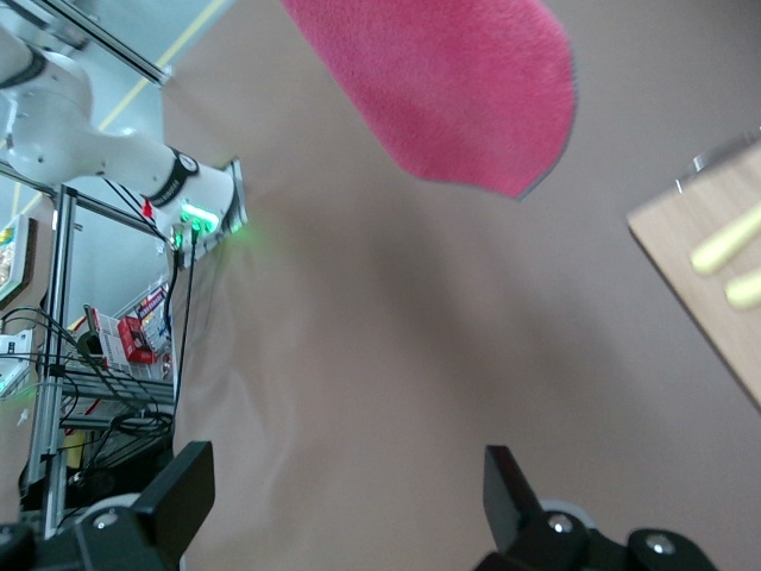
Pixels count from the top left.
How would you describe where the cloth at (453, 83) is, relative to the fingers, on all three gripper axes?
right 3.3 cm / up 12.5 cm / back 0.6 cm

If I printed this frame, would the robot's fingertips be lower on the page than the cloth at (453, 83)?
yes

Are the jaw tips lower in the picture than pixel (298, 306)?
yes

